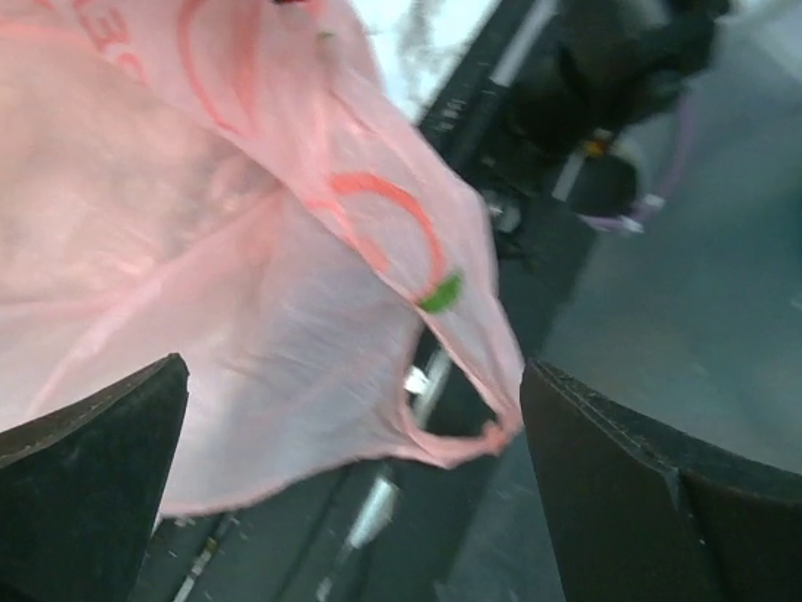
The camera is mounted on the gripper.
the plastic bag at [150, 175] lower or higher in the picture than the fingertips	higher
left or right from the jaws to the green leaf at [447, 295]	right
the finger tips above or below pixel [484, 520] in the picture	above
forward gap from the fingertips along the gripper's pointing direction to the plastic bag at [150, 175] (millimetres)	176
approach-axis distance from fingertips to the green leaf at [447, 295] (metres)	0.09
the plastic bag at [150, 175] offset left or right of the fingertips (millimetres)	left 119
